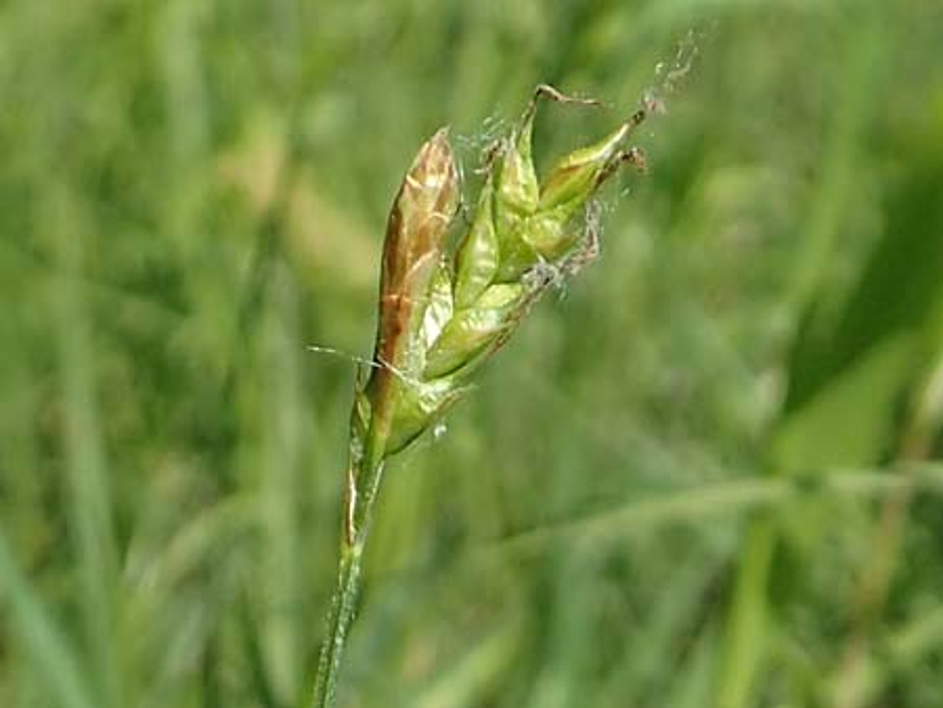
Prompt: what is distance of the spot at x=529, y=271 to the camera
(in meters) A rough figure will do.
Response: 0.13 meters

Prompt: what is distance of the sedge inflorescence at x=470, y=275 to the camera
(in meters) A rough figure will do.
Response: 0.13 meters

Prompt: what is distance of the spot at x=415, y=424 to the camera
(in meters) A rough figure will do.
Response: 0.13 meters

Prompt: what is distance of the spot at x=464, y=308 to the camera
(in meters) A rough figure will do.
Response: 0.13 meters

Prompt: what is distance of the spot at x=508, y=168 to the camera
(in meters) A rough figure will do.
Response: 0.13 meters

